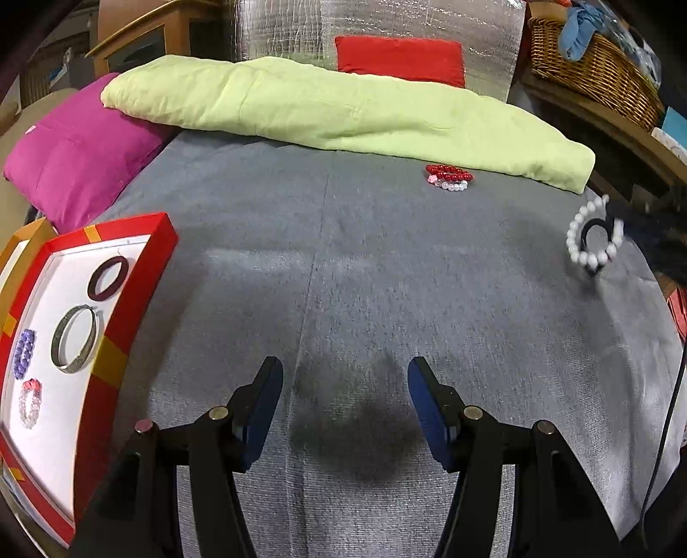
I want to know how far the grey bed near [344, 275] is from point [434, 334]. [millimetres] Approximately 72 millimetres.
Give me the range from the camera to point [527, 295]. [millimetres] Approximately 173 millimetres.
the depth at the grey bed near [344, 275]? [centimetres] Approximately 18.1 centimetres.
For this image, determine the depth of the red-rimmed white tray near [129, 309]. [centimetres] Approximately 13.2 centimetres.
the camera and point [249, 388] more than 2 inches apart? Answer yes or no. Yes.
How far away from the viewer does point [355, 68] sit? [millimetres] Approximately 591 millimetres.
